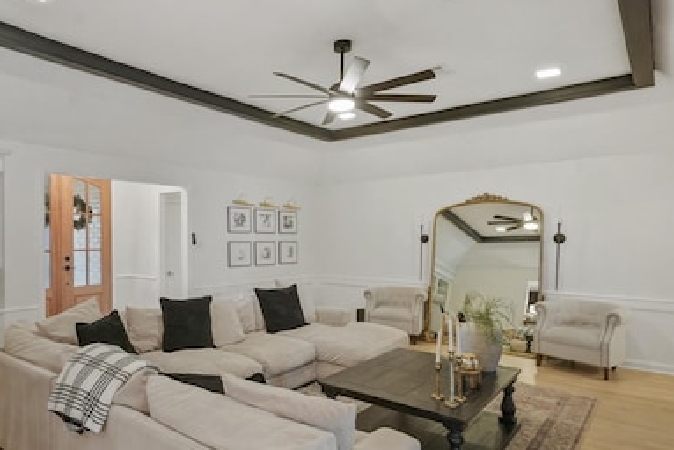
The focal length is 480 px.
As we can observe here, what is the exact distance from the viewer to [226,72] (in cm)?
404

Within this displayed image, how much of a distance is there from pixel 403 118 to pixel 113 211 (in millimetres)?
4318

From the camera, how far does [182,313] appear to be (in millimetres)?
4007

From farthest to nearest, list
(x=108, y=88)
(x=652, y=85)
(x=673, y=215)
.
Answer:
(x=673, y=215) → (x=652, y=85) → (x=108, y=88)

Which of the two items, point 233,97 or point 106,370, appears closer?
point 106,370

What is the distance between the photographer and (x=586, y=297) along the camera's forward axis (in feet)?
19.9

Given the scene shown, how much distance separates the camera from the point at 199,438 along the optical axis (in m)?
1.74

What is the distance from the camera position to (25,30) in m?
3.03

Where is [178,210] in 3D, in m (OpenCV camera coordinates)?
(-2.12, -0.19, 6.06)

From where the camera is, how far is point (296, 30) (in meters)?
3.30

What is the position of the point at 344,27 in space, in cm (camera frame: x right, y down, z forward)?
(2, -132, 329)

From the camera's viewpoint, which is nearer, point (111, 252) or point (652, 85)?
point (652, 85)

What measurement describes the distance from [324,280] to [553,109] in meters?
4.17

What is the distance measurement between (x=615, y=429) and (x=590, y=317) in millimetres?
1831

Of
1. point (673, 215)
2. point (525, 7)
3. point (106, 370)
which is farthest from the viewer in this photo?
point (673, 215)

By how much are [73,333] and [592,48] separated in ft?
14.4

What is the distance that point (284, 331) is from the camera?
4815mm

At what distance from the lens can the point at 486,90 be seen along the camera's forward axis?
496cm

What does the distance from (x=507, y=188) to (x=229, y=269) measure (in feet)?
12.5

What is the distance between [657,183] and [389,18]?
4080mm

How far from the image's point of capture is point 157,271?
6167mm

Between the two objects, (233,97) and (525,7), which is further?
(233,97)

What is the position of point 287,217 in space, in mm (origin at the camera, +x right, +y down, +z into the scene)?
(-841, -117, 7603)
